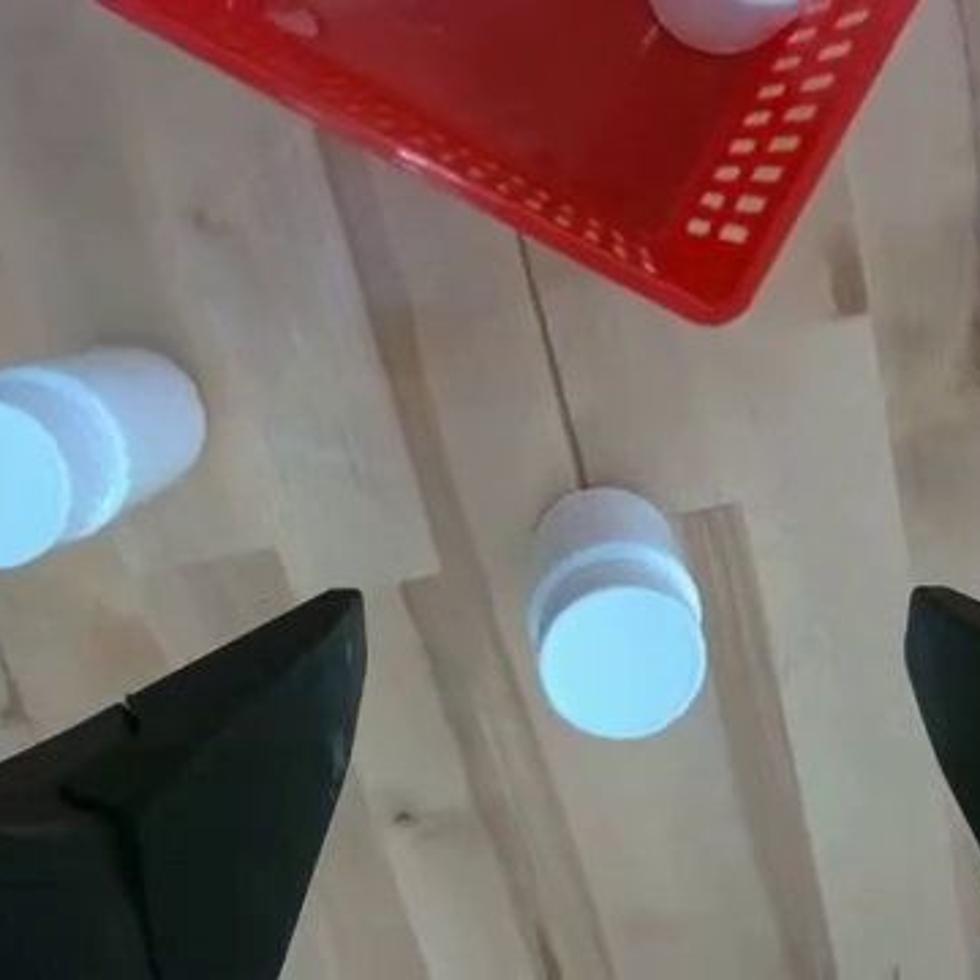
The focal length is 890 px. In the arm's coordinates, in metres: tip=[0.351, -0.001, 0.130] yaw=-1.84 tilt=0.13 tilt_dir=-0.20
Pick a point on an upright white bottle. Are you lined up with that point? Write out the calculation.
Upright white bottle: at (619, 616)
Where the gripper would land: (619, 436)
Offset right in the image ≈ -0.002 m
Offset up in the image ≈ -0.026 m
Image right, in the arm's axes = (cos(yaw), sin(yaw)) = (cos(-1.84), sin(-1.84)) = (-0.266, -0.964)
Image up, in the arm's axes = (-sin(yaw), cos(yaw)) = (0.964, -0.266)
Move = offset right · image right + offset up · image up = -0.002 · (-0.266, -0.964) + (-0.026) · (0.964, -0.266) = (-0.025, 0.009) m
Goal = tip + move = (0.351, -0.001) + (-0.025, 0.009) = (0.326, 0.008) m
Length of the move = √((-0.025)² + 0.009²) = 0.027 m
Lined up (within 0.02 m)? 0.027 ≥ 0.02, so no
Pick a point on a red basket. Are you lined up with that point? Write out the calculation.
Red basket: at (605, 137)
Where the gripper would land: (619, 436)
Offset right in the image ≈ -0.005 m
Offset up in the image ≈ 0.078 m
Image right, in the arm's axes = (cos(yaw), sin(yaw)) = (cos(-1.84), sin(-1.84)) = (-0.266, -0.964)
Image up, in the arm's axes = (-sin(yaw), cos(yaw)) = (0.964, -0.266)
Move = offset right · image right + offset up · image up = -0.005 · (-0.266, -0.964) + 0.078 · (0.964, -0.266) = (0.077, -0.016) m
Goal = tip + move = (0.351, -0.001) + (0.077, -0.016) = (0.428, -0.017) m
Length of the move = √(0.077² + (-0.016)²) = 0.079 m
Lined up (within 0.02 m)? 0.079 ≥ 0.02, so no
